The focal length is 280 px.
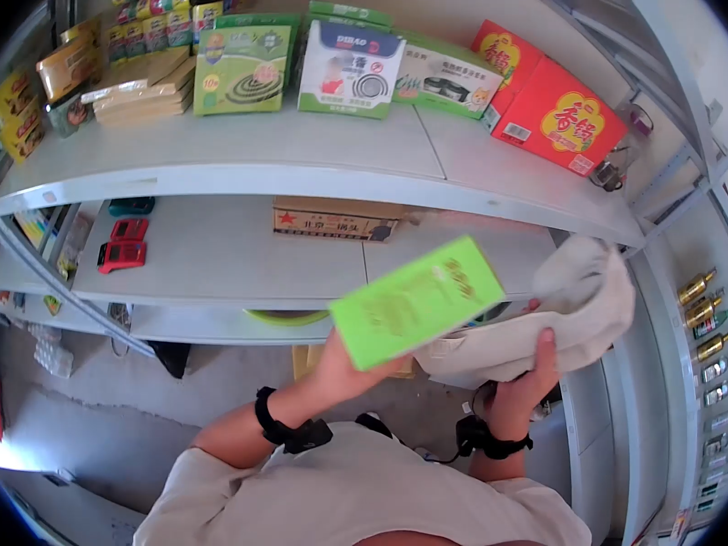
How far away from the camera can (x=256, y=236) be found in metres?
0.70

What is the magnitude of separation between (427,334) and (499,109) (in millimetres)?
502

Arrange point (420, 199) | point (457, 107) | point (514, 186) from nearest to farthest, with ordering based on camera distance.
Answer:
point (420, 199) → point (457, 107) → point (514, 186)

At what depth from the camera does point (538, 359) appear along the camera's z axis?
10.27 inches

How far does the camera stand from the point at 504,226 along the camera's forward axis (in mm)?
865

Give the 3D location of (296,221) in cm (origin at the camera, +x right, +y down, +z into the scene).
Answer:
(-16.8, -12.7, 67.7)

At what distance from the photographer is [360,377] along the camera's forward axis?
0.936ft

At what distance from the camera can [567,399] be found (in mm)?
1005

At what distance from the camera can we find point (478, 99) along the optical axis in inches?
17.52

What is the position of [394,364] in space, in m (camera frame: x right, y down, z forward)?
(0.033, 0.097, 0.286)

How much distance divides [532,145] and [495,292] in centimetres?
51.0

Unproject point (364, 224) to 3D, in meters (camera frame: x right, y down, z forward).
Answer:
(0.000, -0.125, 0.714)

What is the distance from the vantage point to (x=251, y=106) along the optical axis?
316 mm

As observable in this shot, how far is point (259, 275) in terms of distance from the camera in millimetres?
750

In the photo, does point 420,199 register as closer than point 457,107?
Yes

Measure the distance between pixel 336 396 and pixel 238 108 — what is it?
1.299ft

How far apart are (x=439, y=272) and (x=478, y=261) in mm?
32

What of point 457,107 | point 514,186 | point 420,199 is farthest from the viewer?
point 514,186

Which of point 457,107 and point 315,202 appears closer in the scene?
point 457,107

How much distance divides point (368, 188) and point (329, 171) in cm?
5.7

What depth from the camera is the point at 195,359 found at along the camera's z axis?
1216 mm

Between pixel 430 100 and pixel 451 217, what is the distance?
0.49m
